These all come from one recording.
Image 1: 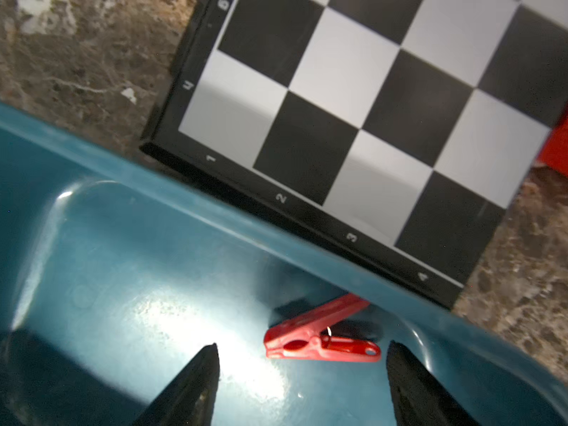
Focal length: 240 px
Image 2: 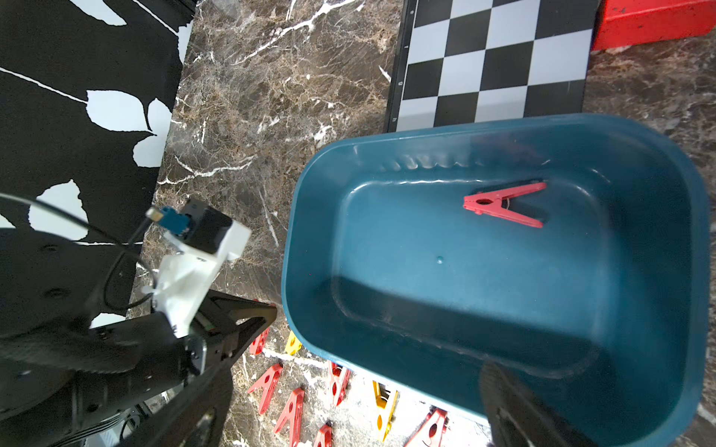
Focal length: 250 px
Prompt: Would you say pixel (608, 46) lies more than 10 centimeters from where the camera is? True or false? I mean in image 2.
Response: true

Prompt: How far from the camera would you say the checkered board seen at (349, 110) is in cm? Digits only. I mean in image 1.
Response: 9.2

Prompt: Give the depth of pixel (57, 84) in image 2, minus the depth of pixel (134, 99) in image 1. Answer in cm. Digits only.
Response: 29.1

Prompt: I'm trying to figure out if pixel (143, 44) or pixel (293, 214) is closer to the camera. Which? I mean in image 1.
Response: pixel (293, 214)

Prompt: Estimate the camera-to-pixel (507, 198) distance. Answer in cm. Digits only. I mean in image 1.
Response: 8.7

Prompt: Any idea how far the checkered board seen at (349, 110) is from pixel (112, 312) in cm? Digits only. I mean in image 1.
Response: 15.1

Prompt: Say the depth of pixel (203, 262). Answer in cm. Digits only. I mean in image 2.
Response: 19.3

